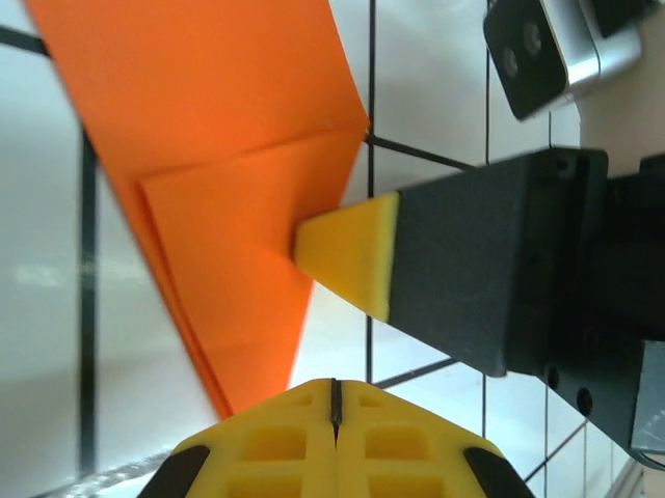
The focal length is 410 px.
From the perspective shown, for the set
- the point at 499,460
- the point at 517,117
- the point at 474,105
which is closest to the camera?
the point at 499,460

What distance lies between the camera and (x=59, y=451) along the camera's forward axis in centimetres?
9.2

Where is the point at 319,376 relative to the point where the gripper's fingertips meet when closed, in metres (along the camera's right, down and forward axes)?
(-0.005, 0.010, 0.053)

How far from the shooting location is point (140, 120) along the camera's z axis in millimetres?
103

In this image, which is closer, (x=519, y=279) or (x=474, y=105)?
(x=519, y=279)

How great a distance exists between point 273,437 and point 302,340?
6.9 centimetres

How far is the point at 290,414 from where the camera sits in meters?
0.075

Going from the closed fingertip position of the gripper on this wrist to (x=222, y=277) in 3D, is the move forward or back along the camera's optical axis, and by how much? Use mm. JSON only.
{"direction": "forward", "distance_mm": 26}

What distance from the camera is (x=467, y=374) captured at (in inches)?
8.60

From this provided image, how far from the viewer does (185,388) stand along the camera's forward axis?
11.2cm

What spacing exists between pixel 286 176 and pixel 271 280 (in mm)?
34

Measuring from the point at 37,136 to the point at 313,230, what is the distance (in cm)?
7.3

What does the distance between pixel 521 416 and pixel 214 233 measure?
0.248 meters

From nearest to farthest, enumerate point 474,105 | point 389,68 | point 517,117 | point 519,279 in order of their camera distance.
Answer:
point 519,279 < point 517,117 < point 389,68 < point 474,105

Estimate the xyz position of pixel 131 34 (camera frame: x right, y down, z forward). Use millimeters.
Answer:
(-49, -54, 101)

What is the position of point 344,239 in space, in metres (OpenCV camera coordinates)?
(0.004, -0.004, 0.117)

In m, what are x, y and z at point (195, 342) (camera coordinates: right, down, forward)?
(-0.037, 0.025, 0.114)

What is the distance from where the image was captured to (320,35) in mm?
144

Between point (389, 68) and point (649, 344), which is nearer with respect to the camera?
point (649, 344)

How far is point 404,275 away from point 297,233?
0.137 ft

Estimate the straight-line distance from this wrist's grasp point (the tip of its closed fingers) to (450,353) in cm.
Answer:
3.4

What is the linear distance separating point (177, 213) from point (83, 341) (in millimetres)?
38

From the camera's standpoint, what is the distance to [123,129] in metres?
0.100

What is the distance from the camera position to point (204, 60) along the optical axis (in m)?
0.115

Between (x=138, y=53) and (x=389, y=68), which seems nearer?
(x=138, y=53)

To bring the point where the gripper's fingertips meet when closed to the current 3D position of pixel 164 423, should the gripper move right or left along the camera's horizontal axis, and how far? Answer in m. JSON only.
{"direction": "left", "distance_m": 0.046}

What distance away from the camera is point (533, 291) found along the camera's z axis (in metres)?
0.111
